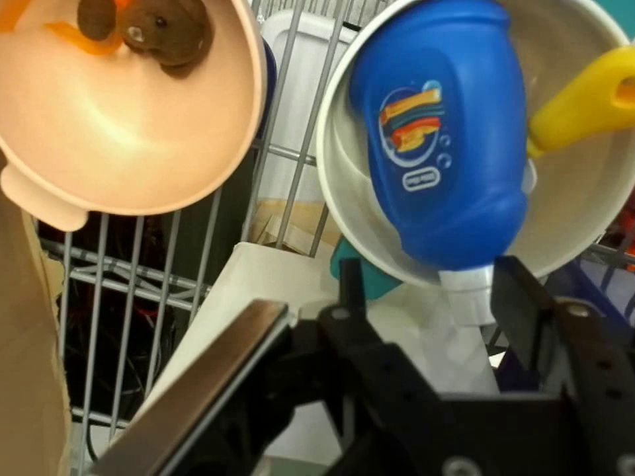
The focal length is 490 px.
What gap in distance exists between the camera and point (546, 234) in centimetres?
20.9

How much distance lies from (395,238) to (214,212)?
11.0cm

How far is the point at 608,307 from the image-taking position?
20.2 cm

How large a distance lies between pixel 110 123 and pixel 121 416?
219mm

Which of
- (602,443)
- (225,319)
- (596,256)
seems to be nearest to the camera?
(602,443)

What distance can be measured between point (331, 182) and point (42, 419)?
265mm

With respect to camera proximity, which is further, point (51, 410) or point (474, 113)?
point (51, 410)

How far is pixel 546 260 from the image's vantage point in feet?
0.653

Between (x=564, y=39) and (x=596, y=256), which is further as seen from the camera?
(x=596, y=256)

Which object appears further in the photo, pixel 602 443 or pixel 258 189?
pixel 258 189

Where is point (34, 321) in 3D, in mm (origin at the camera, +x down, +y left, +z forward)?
(51, 171, 306)

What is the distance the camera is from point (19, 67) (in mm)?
224

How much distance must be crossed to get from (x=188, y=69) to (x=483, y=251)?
0.161 m

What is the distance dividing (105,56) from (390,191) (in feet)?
0.501

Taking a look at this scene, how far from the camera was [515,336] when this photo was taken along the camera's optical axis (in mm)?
146

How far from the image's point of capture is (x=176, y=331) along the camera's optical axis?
32.4cm

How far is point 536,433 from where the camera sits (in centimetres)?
8.4

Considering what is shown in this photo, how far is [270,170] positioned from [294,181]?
0.059 feet

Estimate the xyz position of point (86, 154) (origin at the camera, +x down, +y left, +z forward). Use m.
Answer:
(-0.040, 0.111, 0.241)

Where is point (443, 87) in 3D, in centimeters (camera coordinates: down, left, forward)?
(-5.4, -4.5, 17.2)

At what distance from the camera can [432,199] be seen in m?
0.184

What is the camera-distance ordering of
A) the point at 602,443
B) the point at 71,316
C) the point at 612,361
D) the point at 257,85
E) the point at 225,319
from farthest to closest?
the point at 71,316 > the point at 225,319 > the point at 257,85 > the point at 612,361 > the point at 602,443

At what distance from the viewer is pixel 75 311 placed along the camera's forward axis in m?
0.324
